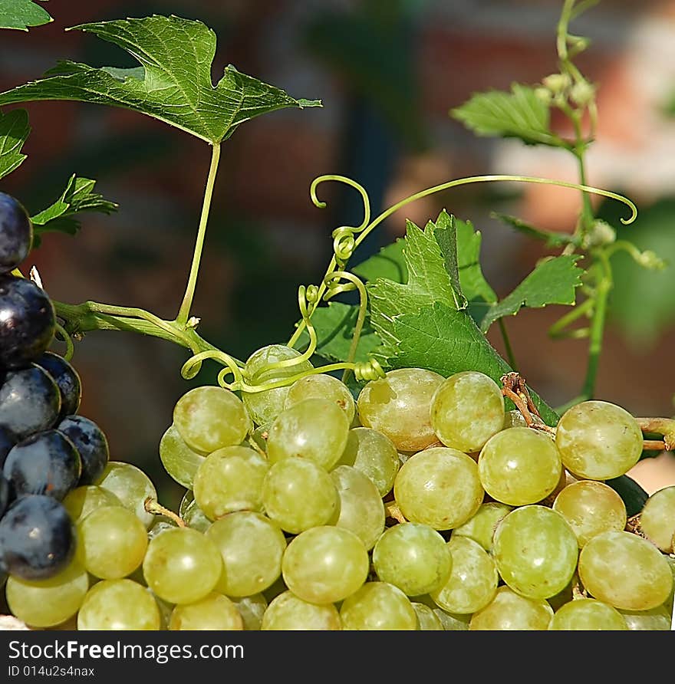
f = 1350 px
The distance of the green grape at <535, 551> from the surface at <417, 431> is about 1.6 in.
The estimated depth of the green grape at <535, 551> from the camera is 10.5 in.
The distance between the lens and the surface at <417, 431> is 11.5 in.
Seen from the camera, the dark purple grape at <87, 445> lies at a depth of 10.7 in.
The straight-line distance between the surface at <614, 557> and the dark purple grape at <87, 445> is 4.2 in.
Measured from the camera, the surface at <103, 553> is 10.1 in away.
